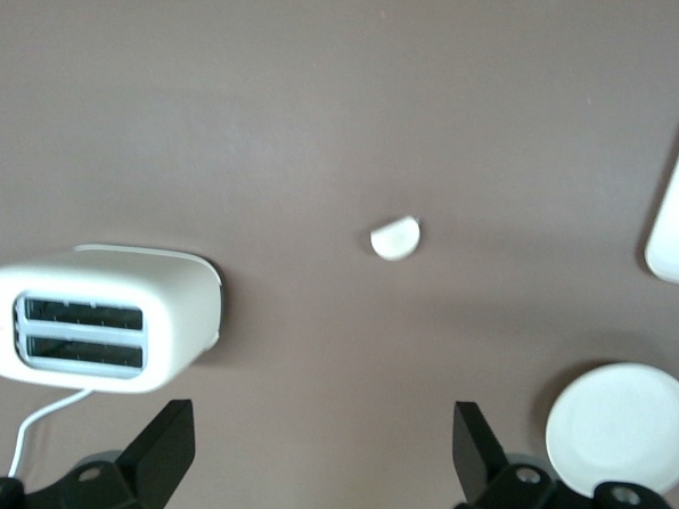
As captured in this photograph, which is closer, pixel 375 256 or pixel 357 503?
pixel 375 256

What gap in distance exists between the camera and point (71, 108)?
1.952 feet

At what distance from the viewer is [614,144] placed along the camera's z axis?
545 mm

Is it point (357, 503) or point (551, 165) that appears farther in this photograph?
point (357, 503)

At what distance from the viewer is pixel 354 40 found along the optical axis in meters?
0.55

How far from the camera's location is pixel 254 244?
0.60 metres

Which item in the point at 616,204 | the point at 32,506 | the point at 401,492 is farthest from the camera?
the point at 401,492

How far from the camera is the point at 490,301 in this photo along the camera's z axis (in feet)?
1.92

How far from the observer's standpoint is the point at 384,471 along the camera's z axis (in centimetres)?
63.2

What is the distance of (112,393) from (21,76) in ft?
1.48

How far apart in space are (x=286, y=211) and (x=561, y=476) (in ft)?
1.73

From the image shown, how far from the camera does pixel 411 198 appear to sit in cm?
57.6

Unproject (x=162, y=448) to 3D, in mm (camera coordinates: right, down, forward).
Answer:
(-51, 55, 126)

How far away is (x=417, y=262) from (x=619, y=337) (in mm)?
291

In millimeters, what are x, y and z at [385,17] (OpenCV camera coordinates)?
(57, -294, 548)

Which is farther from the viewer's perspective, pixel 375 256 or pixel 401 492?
pixel 401 492

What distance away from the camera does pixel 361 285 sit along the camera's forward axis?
59.7 centimetres

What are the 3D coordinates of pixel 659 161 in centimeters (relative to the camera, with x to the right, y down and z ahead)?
(40.3, -11.8, 54.3)

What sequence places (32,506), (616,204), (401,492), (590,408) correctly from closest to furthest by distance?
(32,506) → (616,204) → (590,408) → (401,492)

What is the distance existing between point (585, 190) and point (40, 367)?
687 mm

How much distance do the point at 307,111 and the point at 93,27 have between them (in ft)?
0.97

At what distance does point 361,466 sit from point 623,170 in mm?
536

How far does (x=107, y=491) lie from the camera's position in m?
0.10
